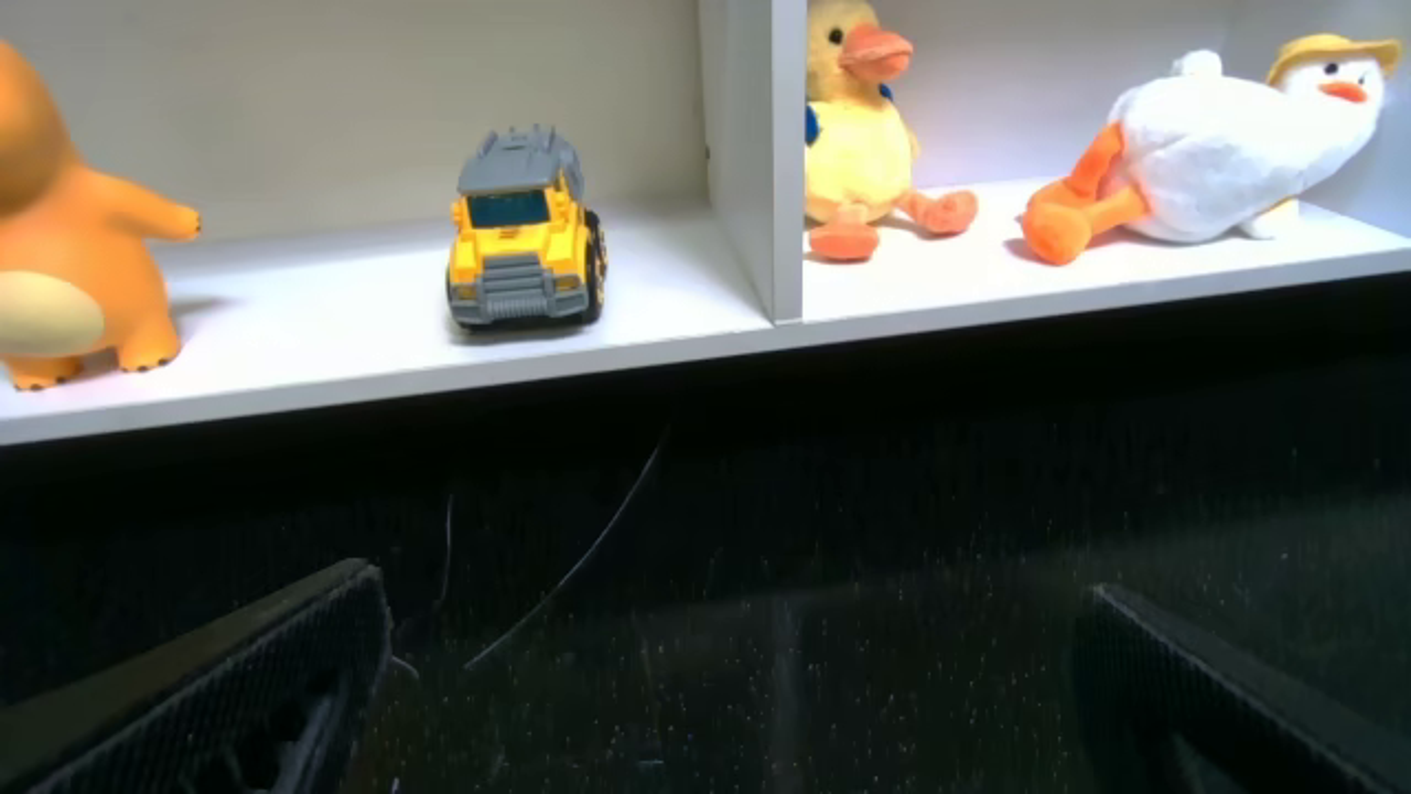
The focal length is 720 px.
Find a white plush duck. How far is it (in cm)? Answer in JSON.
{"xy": [1202, 164], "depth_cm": 31.3}
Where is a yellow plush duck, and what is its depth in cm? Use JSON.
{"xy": [867, 122], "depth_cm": 35.0}
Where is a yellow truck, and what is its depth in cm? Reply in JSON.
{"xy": [525, 228], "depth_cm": 29.9}
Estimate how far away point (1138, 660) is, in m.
0.082
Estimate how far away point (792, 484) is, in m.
0.357
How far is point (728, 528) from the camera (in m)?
0.334
